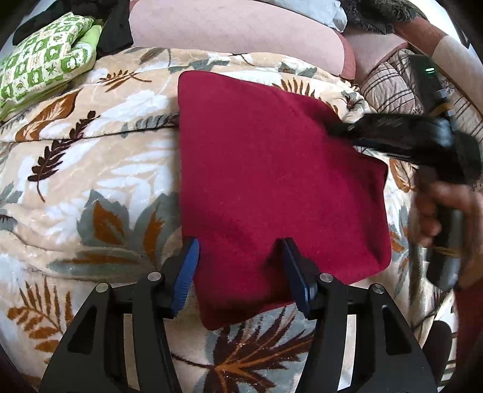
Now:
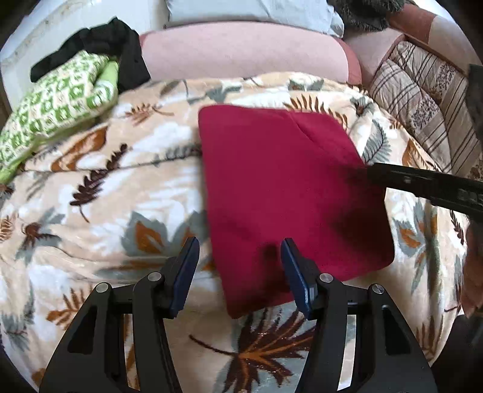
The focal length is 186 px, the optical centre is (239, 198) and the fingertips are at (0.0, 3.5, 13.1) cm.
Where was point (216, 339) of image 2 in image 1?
[189, 351]
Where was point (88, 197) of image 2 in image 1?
[47, 171]
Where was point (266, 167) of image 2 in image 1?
[254, 147]
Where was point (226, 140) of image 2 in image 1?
[208, 110]
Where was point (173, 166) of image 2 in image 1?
[143, 138]
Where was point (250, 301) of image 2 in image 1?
[235, 305]
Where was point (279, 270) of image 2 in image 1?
[269, 270]
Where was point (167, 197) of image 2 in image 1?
[132, 175]
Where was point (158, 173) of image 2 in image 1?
[124, 145]
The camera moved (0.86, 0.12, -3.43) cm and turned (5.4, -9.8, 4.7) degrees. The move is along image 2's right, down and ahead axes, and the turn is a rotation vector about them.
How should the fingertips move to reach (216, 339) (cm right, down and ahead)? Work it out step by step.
In image 1: (189, 351)
Lens distortion: too large to triangulate
Depth: about 12.8 cm
Right of the camera: about -1.9 cm
Down from the camera: about 12.4 cm
Offset = (right, down, depth) - fingertips = (-1.9, 12.4, 12.8) - (0.0, 3.5, 13.1) = (-1.9, 8.9, -0.3) cm
If I closed now, would that point be between the fingertips? no
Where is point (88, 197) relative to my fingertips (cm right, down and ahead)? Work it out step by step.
In image 1: (47, 171)
Lens distortion: too large to triangulate
Depth: about 21.3 cm
Right of the camera: about -22.6 cm
Down from the camera: about -0.1 cm
Offset = (right, down, depth) - fingertips = (-22.6, -0.1, 21.3) - (0.0, 3.5, 13.1) = (-22.6, -3.6, 8.2) cm
If I closed now, would that point be between the fingertips? no
